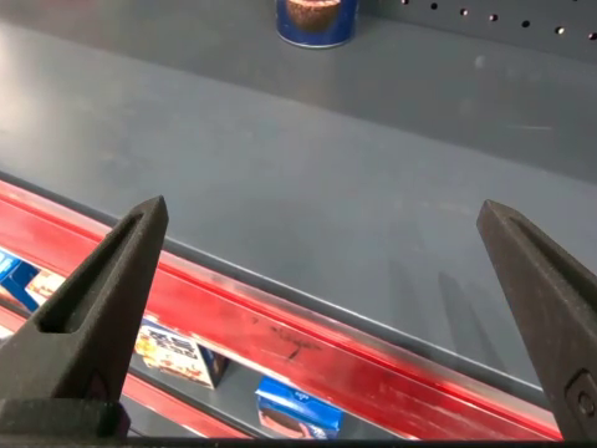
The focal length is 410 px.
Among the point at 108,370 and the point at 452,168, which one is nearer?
the point at 108,370

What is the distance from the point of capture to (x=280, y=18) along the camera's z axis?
324mm

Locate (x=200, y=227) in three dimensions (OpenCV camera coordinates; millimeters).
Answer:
(-50, 2, 208)

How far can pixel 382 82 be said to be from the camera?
299mm

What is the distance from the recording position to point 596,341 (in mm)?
75

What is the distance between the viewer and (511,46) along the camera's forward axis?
0.338 m

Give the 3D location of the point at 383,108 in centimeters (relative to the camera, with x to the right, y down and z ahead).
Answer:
(5.8, -7.9, 27.9)

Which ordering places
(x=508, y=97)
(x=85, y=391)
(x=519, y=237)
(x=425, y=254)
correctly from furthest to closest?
1. (x=508, y=97)
2. (x=425, y=254)
3. (x=519, y=237)
4. (x=85, y=391)

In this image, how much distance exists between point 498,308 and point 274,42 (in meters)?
0.262

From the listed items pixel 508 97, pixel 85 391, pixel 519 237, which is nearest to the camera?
pixel 85 391

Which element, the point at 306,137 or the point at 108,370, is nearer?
the point at 108,370

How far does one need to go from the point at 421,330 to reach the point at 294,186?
10.2cm

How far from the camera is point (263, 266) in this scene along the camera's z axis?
0.197m

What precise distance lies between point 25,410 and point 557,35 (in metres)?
0.407

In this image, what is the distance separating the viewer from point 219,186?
8.91 inches

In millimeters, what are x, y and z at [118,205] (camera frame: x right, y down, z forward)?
(-95, -10, 214)

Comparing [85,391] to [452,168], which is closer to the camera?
[85,391]

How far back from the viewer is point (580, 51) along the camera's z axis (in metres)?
0.328

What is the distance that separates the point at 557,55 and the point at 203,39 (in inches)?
11.52

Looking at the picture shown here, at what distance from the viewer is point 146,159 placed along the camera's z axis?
0.778 feet

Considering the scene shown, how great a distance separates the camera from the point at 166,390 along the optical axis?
53.7cm

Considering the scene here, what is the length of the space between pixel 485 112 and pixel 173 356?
42.0cm

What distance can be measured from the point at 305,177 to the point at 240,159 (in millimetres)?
41
